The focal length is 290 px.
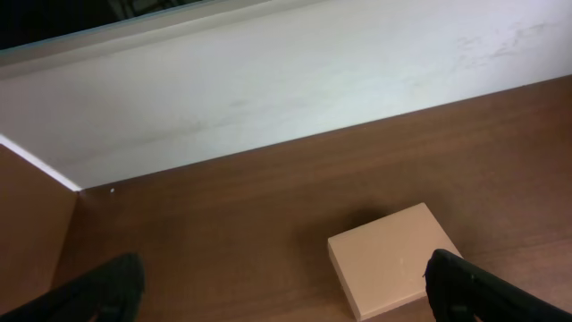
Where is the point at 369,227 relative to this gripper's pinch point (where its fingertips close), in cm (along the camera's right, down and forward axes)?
(15.1, 8.7, 43.6)

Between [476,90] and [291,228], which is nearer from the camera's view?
[291,228]

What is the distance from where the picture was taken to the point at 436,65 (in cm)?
70.3

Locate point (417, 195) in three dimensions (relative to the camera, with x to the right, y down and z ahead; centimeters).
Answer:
(30.0, 7.7, 66.7)

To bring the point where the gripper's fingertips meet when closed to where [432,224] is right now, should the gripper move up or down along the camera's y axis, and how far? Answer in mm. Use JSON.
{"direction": "down", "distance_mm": 78}

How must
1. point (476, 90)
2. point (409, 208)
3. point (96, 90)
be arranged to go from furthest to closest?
point (476, 90) > point (96, 90) > point (409, 208)

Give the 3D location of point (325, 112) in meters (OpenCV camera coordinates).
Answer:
(0.100, -0.130, 0.761)

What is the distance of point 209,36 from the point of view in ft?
1.808

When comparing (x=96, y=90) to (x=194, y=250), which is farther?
(x=194, y=250)

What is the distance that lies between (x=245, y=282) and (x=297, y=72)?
1.535 feet

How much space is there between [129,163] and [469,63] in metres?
0.919

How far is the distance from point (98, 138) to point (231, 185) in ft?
1.102

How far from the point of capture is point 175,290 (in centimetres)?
62.1

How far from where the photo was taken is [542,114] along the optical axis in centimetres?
74.8

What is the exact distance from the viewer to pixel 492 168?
0.680m

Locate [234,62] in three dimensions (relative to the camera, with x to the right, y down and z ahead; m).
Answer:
(-0.110, -0.207, 0.602)

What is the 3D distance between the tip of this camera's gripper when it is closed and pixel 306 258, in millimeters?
555

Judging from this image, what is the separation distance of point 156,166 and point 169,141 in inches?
4.40

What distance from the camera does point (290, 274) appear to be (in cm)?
60.6

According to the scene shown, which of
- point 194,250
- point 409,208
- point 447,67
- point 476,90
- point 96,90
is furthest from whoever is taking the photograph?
point 476,90

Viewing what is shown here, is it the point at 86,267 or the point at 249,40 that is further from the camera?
the point at 86,267

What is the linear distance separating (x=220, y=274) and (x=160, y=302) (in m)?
0.136

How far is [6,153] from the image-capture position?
0.655 metres

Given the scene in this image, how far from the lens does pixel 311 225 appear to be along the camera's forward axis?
0.662m

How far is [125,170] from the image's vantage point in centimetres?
80.1

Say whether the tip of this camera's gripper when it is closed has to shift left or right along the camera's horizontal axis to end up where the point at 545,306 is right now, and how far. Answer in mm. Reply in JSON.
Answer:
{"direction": "right", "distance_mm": 55}

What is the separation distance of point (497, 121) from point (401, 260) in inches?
20.64
